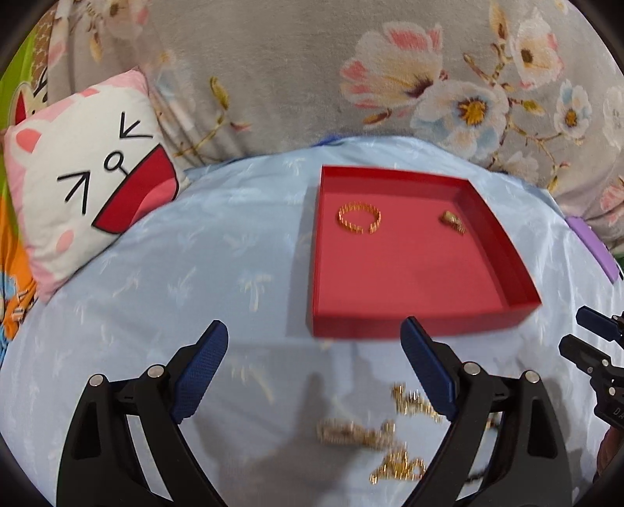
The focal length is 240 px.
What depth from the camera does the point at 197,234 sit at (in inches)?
12.24

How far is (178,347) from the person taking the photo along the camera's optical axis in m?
0.188

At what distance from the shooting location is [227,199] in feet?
1.117

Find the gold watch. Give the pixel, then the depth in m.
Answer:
(452,221), 0.301 m

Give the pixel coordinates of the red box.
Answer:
[425, 326]

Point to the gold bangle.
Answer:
(359, 218)

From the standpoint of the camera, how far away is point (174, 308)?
22.1cm

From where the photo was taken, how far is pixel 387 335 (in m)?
0.192

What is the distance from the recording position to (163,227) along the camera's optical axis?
31.6 cm

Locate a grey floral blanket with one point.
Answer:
[351, 70]

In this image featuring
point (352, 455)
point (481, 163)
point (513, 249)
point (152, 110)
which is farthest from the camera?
point (481, 163)

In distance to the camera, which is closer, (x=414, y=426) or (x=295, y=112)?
(x=414, y=426)

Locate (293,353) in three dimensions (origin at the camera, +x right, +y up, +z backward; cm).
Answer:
(-1.6, -8.6, -19.4)

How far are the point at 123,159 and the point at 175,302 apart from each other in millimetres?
256

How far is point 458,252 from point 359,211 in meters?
0.149

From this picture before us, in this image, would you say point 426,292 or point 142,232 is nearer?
point 426,292

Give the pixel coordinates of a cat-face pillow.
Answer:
(86, 195)

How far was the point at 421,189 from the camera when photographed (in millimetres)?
343

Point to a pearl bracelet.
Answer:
[359, 433]

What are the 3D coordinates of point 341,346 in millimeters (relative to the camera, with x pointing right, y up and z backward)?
(26, -82, -198)

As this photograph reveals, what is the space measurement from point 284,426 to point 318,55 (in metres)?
0.473

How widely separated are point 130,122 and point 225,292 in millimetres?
345

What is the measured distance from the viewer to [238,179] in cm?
38.0
